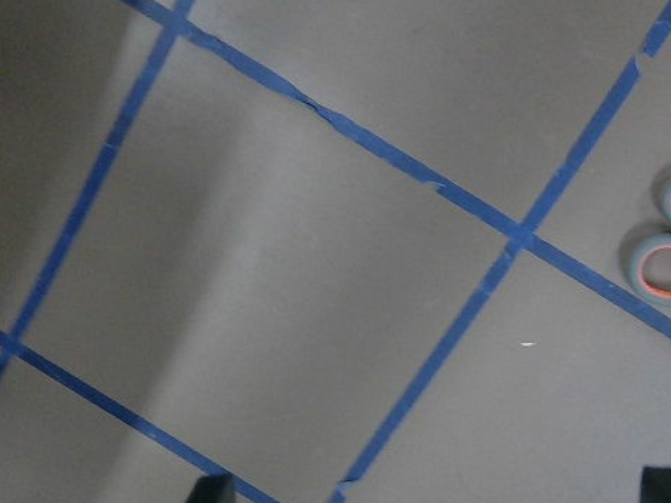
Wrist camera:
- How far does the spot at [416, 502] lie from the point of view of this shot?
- about 42.8 cm
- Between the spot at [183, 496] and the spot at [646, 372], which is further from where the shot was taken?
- the spot at [183, 496]
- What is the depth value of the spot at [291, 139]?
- about 39.3 cm
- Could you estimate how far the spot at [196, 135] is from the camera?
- about 40.3 cm
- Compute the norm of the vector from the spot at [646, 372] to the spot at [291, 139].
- about 25.3 cm
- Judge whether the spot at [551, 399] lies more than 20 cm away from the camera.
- yes
